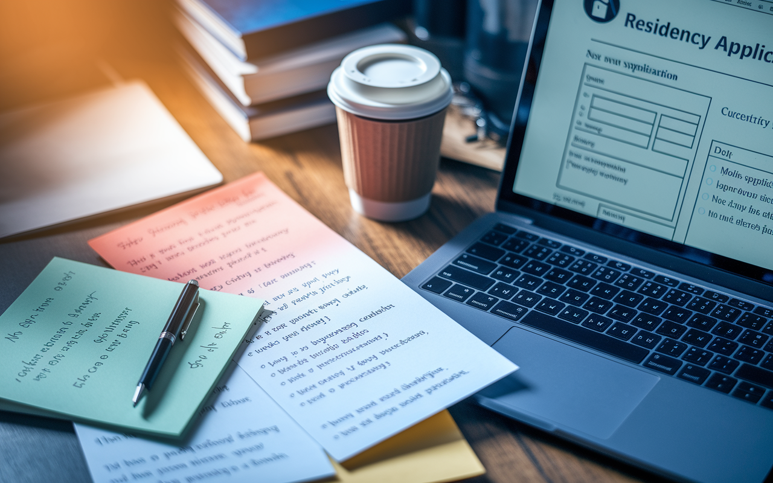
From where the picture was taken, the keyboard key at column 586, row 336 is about 56.3 centimetres away.
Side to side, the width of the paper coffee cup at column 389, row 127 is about 7.8 centimetres.
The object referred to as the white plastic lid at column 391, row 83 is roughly 9.0 centimetres long.
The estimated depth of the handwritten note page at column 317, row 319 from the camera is 57.9 centimetres.
